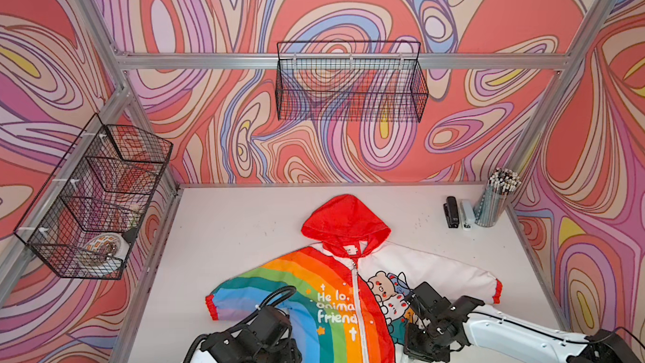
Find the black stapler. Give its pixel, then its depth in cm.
(450, 207), 111.4 cm
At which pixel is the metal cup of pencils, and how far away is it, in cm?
(489, 205), 104.7 cm
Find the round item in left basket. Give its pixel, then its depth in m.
(106, 250), 0.720 m
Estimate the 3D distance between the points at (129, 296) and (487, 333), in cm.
93.4
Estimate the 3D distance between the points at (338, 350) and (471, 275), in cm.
43.4
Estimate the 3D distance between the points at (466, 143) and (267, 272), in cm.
76.3
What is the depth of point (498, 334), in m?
0.553
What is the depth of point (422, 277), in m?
0.987
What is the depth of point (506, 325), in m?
0.554
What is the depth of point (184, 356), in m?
0.537
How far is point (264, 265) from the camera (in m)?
1.006
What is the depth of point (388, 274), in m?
0.982
